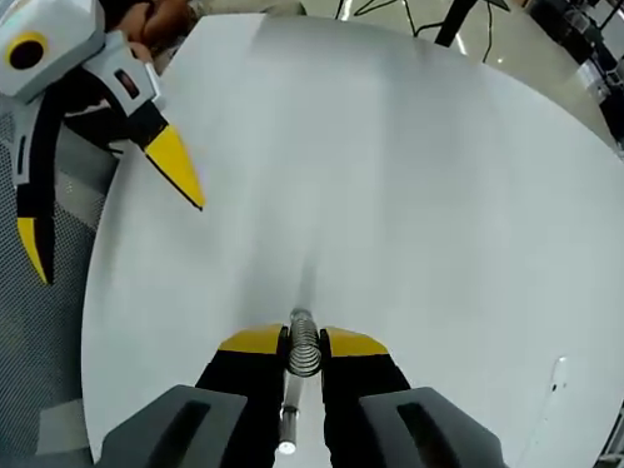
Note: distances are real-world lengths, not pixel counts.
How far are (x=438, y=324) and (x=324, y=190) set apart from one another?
0.531 feet

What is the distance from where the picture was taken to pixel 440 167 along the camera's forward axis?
9.75 inches

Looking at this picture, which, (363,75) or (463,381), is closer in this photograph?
(463,381)

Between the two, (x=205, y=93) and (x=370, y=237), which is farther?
(x=205, y=93)

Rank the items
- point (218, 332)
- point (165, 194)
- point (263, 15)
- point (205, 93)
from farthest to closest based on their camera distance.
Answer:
point (263, 15) > point (205, 93) > point (165, 194) > point (218, 332)

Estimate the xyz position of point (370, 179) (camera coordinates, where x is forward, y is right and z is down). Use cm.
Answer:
(23.8, 5.5, -5.0)

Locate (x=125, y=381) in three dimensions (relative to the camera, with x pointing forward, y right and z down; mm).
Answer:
(180, -176, 148)

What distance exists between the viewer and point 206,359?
0.639 ft

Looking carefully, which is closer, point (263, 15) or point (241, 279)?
point (241, 279)

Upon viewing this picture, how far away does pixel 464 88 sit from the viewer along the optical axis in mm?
280

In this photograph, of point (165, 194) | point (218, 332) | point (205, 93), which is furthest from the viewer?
point (205, 93)

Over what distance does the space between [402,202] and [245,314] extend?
0.170 meters

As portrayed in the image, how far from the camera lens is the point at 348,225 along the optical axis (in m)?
0.228

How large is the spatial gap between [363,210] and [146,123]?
183 mm

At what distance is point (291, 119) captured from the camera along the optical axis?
0.248m

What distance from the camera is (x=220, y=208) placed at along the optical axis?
22.4cm

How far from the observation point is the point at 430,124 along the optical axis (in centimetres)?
25.9

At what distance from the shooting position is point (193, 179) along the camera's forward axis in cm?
13.2

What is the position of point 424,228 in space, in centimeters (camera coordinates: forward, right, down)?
(23.2, 10.5, -0.4)

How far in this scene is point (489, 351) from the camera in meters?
0.209

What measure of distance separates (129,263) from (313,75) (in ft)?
0.916

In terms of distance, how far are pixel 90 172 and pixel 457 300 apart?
1.292 ft

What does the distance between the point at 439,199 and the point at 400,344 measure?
0.141 metres
